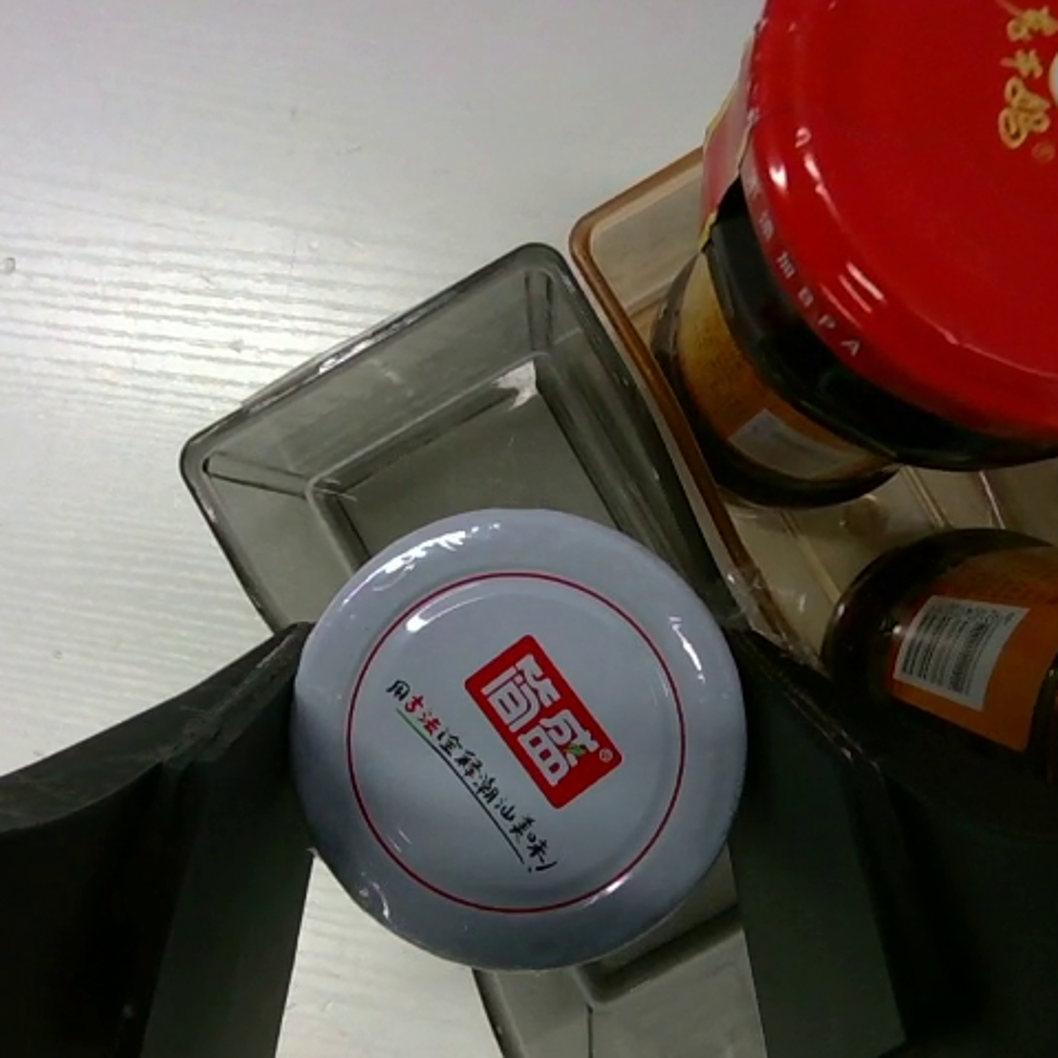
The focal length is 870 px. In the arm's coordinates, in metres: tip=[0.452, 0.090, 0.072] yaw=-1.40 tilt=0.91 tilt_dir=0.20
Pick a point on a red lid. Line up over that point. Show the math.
Red lid: at (999, 230)
Spot straight below the gripper: (519, 646)
Error right in the picture ~ 0.049 m
Error up in the picture ~ 0.044 m
Picture right, in the arm's axes = (cos(yaw), sin(yaw)) = (cos(-1.40), sin(-1.40)) = (0.170, -0.985)
Picture up, in the arm's axes = (-sin(yaw), cos(yaw)) = (0.985, 0.170)
Move = error right * picture right + error up * picture up = 0.049 * (0.170, -0.985) + 0.044 * (0.985, 0.170) = (0.052, -0.041) m
Goal = tip + move = (0.452, 0.090) + (0.052, -0.041) = (0.504, 0.049) m
Length of the move = sqrt(0.052**2 + (-0.041)**2) = 0.066 m
Lined up to begin with (within 0.02 m)? 0.066 >= 0.02, so no
